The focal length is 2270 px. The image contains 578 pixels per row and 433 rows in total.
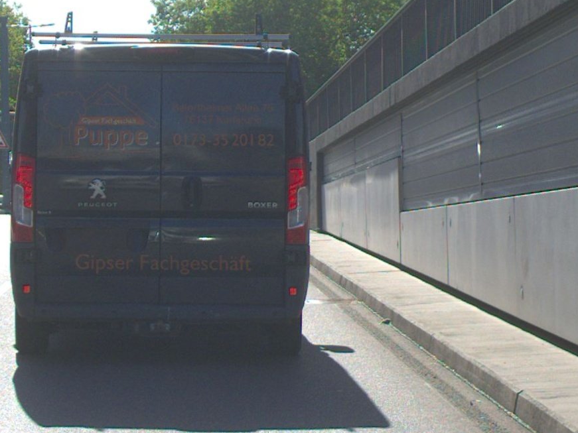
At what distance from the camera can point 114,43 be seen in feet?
52.5

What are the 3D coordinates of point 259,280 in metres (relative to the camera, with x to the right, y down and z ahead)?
(-0.20, 0.41, 14.82)

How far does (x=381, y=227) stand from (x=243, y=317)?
565 inches

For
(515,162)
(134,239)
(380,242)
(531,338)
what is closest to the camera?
(134,239)

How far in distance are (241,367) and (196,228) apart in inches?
45.0

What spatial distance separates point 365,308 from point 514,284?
3.86 metres

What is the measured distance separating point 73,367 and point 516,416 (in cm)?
363

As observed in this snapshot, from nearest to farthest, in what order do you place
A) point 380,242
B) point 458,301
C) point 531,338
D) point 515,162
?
point 531,338 < point 515,162 < point 458,301 < point 380,242

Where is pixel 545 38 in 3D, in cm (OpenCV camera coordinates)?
(178, -123, 1583)

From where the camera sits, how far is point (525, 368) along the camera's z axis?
45.5ft

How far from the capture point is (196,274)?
14816 mm

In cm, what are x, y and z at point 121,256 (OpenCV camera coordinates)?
(-110, 26, 1491)

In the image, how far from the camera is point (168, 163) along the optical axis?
14784 millimetres

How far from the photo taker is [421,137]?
24553 millimetres

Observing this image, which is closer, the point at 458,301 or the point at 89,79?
the point at 89,79

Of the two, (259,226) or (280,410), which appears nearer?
(280,410)

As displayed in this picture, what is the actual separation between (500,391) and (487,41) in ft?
17.1

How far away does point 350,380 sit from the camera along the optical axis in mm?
14493

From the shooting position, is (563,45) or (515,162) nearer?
(563,45)

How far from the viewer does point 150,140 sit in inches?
581

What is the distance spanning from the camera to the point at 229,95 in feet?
48.5

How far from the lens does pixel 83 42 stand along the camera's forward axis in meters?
16.0

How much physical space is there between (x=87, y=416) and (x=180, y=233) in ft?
8.06
